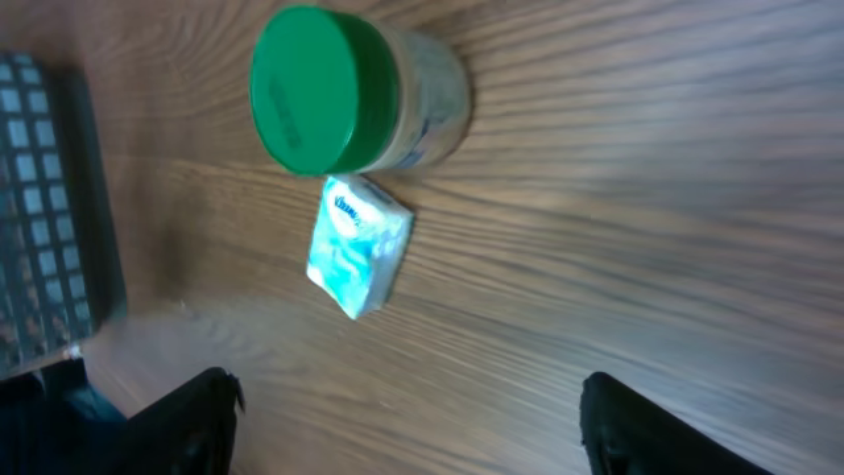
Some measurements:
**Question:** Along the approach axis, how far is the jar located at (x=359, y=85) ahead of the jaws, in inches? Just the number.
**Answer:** 3.6

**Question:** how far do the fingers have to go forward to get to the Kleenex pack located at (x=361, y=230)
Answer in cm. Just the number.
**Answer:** 15.3

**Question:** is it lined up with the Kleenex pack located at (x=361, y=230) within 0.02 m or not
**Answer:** nope

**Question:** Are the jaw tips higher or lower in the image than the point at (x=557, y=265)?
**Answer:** lower

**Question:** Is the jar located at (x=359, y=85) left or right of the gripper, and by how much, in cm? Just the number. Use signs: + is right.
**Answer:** -2.2

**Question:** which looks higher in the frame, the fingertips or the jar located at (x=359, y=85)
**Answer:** the jar located at (x=359, y=85)

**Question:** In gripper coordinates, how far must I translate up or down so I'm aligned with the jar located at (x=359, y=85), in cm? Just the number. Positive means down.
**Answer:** -5.7

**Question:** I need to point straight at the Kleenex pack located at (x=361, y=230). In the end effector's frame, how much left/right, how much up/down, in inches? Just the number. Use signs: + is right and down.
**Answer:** [-1.3, 1.1]

